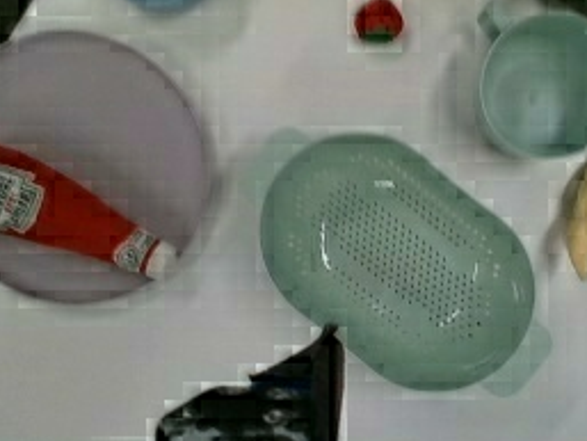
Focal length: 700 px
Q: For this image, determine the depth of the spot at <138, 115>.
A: 642 millimeters.
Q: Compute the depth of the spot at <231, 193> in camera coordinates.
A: 645 millimeters.
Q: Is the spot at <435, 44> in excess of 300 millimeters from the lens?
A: Yes.
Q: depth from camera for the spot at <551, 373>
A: 630 millimeters.
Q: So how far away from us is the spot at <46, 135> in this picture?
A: 650 millimeters.
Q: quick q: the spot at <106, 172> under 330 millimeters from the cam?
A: No.
